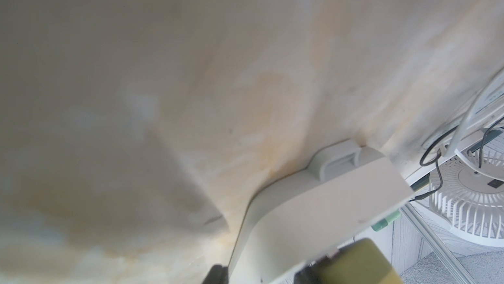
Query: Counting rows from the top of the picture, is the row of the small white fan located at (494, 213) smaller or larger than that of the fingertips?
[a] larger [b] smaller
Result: [b]
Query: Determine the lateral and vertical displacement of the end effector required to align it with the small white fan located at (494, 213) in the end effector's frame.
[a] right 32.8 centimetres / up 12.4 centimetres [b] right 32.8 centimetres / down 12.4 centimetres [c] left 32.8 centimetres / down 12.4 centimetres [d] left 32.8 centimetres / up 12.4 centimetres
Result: [b]
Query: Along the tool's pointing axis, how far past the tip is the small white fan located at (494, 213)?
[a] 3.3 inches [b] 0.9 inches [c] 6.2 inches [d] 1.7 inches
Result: [c]
